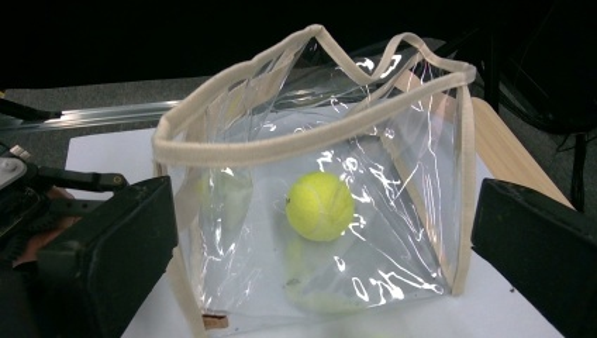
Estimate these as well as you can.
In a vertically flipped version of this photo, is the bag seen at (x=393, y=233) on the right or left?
right

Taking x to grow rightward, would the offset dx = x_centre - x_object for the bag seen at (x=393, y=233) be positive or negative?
negative

